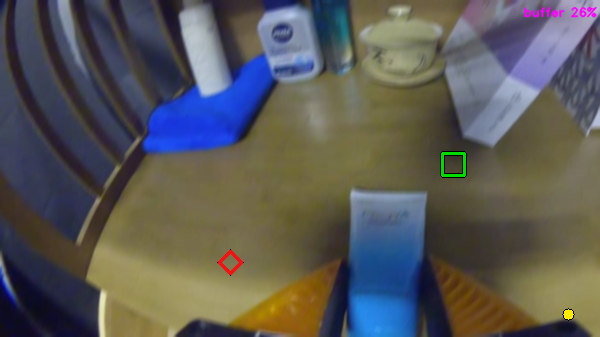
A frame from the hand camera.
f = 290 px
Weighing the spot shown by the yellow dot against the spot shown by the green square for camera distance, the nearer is the spot shown by the yellow dot.
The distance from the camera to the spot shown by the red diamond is 7.3 inches.
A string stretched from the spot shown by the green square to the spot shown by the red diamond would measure 7.0 inches.
